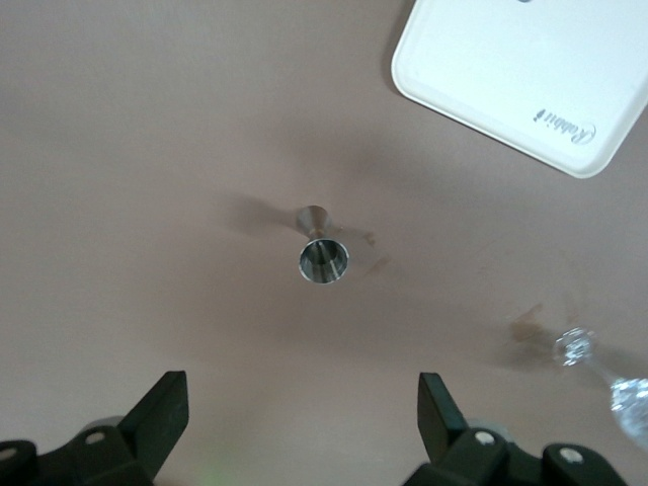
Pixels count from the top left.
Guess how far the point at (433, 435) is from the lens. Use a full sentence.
Measured from the camera, the point at (433, 435) is 12.7 cm away.
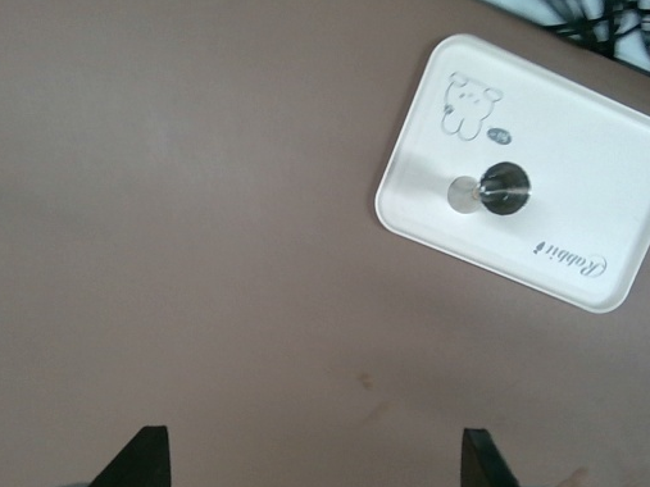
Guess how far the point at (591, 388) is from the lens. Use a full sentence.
Measured from the camera, the point at (591, 388) is 55.9 cm away.
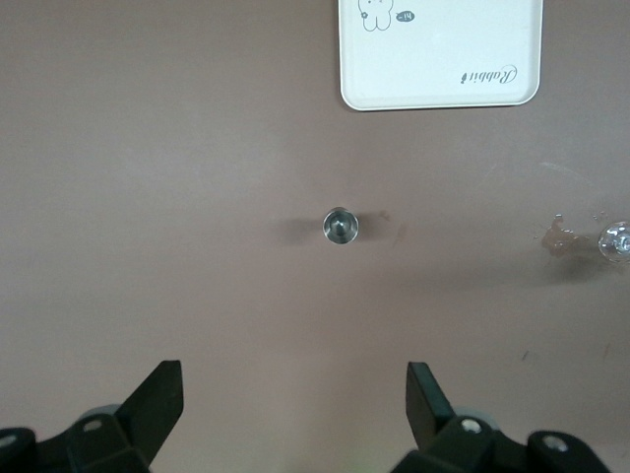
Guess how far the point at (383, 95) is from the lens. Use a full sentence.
Measured from the camera, the point at (383, 95) is 60.1 cm away.
